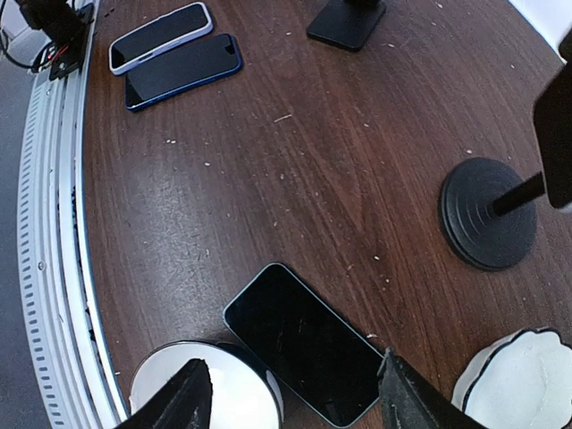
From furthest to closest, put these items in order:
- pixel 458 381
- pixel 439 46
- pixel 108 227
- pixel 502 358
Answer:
pixel 439 46 > pixel 108 227 > pixel 458 381 > pixel 502 358

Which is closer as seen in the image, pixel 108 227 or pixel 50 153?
pixel 108 227

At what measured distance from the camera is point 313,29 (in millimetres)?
322

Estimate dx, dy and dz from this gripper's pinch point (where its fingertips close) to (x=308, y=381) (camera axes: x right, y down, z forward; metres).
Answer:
(0.013, 0.083, 0.129)

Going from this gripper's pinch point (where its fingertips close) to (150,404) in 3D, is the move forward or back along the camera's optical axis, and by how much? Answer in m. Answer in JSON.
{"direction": "back", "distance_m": 0.030}

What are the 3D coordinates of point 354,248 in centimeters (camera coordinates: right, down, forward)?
(5.5, 3.1, 25.6)

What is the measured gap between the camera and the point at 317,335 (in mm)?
232

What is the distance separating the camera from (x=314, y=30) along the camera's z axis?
1.052 ft

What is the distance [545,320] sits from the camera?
21.9cm

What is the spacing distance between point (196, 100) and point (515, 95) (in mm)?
388

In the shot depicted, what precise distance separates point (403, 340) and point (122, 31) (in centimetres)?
55.1

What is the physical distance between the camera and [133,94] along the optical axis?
1.035 feet

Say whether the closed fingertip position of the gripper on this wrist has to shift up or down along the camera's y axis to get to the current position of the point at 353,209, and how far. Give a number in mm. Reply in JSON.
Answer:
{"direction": "up", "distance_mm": 57}

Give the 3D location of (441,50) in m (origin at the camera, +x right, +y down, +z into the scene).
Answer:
(0.189, -0.203, 0.312)

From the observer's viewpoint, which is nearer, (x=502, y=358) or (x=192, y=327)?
(x=502, y=358)

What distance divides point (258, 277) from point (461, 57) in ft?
1.159

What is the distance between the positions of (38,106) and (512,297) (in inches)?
26.21

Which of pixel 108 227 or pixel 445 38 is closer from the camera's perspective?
pixel 108 227

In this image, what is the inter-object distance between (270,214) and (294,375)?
5.52 inches

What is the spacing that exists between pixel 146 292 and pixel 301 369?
0.158m

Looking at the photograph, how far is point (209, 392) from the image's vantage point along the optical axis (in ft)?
0.304

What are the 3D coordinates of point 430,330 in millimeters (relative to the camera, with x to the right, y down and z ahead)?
(121, 102, 231)

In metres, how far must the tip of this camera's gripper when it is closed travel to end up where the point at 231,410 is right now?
0.117

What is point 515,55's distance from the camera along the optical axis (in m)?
0.307

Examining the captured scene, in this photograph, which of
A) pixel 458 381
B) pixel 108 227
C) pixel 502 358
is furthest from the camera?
pixel 108 227

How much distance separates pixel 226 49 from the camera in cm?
32.4

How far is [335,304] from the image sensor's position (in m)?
0.244
